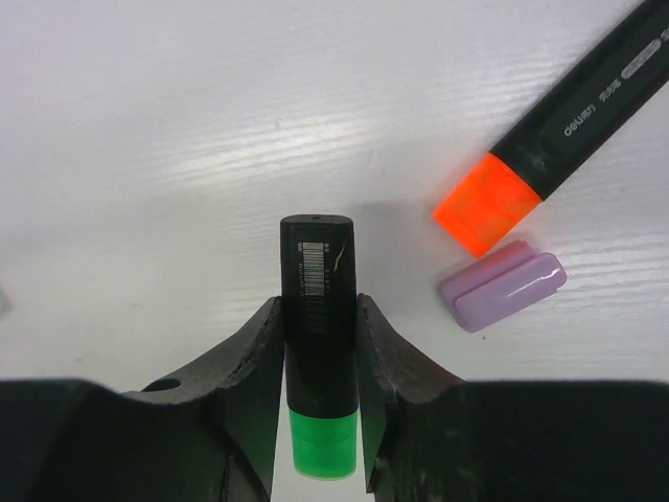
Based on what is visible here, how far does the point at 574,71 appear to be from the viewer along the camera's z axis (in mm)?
141

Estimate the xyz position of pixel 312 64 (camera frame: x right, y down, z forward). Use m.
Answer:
(-0.010, -0.077, 0.167)

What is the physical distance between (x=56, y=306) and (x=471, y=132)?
23.2 centimetres

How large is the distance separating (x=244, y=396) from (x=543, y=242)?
0.138 meters

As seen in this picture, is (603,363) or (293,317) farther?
(603,363)

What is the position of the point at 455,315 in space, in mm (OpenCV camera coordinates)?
(49, 25, 169)

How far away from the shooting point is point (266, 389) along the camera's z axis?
9.4cm

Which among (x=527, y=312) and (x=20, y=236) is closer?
(x=527, y=312)

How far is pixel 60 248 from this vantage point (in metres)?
0.217

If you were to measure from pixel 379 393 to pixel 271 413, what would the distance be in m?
0.046

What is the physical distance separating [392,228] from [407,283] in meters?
0.025

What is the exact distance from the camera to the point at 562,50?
147 mm

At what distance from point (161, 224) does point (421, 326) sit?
133 millimetres

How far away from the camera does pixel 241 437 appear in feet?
0.235

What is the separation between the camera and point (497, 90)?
155 mm

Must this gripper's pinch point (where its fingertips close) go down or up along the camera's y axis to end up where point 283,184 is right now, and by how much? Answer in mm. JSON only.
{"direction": "up", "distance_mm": 50}

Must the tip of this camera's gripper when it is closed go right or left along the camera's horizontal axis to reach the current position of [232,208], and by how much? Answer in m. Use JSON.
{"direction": "left", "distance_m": 0.043}

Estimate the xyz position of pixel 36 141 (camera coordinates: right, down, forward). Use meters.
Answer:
(-0.150, -0.056, 0.204)

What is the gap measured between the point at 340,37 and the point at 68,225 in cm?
16.5

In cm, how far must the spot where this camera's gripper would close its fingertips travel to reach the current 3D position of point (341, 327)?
1.3

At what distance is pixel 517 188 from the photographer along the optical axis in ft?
0.482

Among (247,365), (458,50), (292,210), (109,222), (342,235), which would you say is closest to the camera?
(247,365)

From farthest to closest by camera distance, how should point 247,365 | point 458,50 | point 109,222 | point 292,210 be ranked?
1. point 109,222
2. point 292,210
3. point 458,50
4. point 247,365

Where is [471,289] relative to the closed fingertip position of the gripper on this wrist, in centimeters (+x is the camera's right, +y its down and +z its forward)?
(5.8, -0.5, 1.3)

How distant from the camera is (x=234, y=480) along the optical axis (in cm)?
7.0

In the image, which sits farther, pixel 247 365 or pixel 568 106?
pixel 568 106

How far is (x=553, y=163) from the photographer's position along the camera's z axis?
143mm
